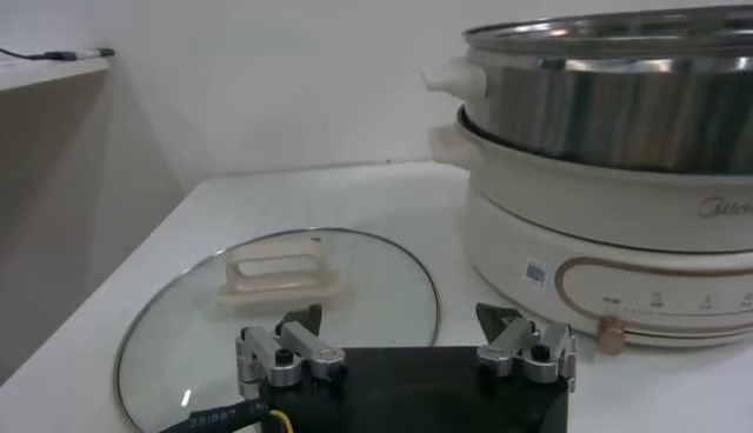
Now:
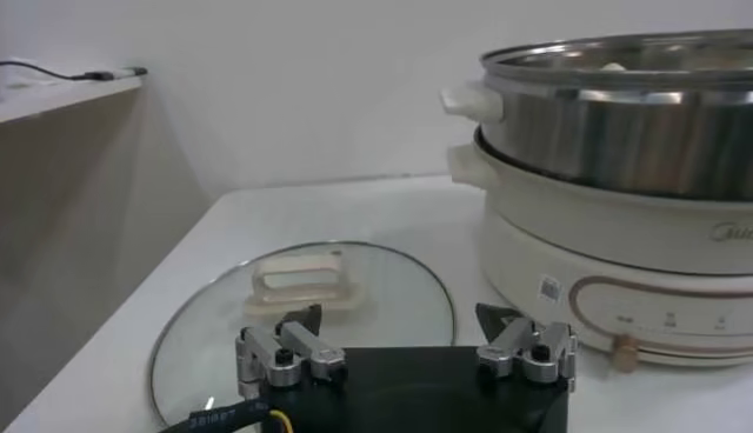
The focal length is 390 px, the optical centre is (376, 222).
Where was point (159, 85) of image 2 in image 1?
[127, 66]
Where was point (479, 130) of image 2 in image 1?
[462, 109]
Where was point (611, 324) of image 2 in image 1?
[597, 306]
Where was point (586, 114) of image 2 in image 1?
[572, 86]
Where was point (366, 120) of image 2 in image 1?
[347, 104]
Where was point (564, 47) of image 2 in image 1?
[549, 25]
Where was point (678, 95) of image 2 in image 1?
[667, 63]
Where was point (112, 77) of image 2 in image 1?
[75, 57]
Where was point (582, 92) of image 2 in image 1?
[568, 62]
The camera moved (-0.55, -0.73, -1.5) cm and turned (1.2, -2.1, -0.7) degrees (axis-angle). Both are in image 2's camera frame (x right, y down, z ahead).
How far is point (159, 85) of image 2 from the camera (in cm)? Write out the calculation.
Match in image 1: (127, 66)
Lens distortion: small
Corrected for the turn = (127, 66) rotated by (-1.2, 2.1, 0.7) degrees = (150, 76)
Disparity in x = 150 - 159 = -9 px, too small to triangulate
Estimated depth ≈ 64.5 cm
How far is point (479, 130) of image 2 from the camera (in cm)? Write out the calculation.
Match in image 1: (462, 109)
Lens distortion: small
Corrected for the turn = (462, 109) rotated by (-1.2, 2.1, 0.7) degrees = (478, 118)
Disparity in y = 118 - 130 = -12 px
Pixels from centre = 118 - 222 = -104 px
Depth = (focal length × move down - pixels from centre × move ahead) / disparity = (390 × (-0.73) - (-104) × (-1.5)) / (-12) = (-284.7 - 156) / (-12) = -440.7 / (-12) = 36.7 cm
